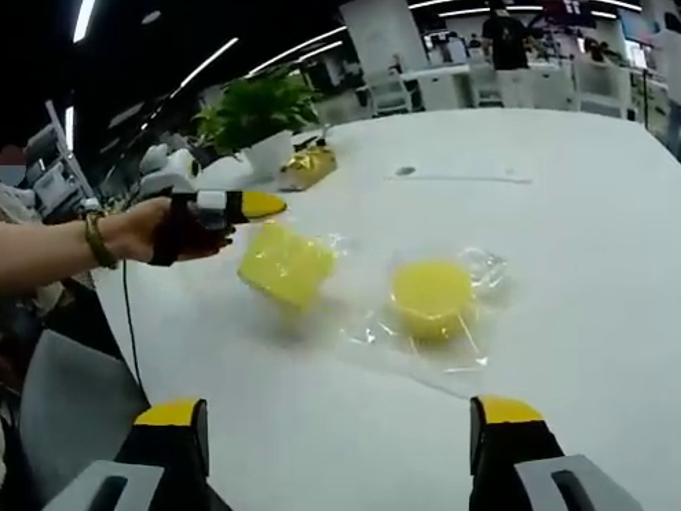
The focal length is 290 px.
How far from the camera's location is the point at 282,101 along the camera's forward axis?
0.730 meters

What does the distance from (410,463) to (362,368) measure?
0.336 ft

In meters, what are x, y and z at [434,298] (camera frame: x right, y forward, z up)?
(0.082, 0.243, -0.036)

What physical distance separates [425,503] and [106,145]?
6.329 m

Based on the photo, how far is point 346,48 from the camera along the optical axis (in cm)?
450.7

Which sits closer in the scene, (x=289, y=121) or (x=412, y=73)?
(x=289, y=121)

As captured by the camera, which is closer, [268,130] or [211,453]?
[211,453]

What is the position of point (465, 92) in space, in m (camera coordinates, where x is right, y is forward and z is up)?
(1.361, 2.613, 1.799)

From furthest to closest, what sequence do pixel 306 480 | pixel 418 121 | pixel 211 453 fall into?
pixel 418 121 > pixel 211 453 > pixel 306 480

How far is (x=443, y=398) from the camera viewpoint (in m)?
0.203

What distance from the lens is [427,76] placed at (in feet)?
8.397

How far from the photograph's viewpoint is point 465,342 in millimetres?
236

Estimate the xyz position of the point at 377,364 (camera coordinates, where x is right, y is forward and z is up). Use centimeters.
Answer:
(3.4, 25.2, -9.9)

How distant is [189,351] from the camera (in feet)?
1.158

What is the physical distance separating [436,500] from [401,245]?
0.997 feet

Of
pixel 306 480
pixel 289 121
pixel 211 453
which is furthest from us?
pixel 289 121

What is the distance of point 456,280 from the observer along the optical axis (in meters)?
0.247

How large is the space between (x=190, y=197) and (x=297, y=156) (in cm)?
43.0

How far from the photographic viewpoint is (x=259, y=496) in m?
0.173

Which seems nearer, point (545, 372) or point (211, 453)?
point (545, 372)

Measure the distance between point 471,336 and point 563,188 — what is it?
330 mm

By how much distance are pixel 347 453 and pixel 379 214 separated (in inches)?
14.24

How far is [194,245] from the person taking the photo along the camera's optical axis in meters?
0.318
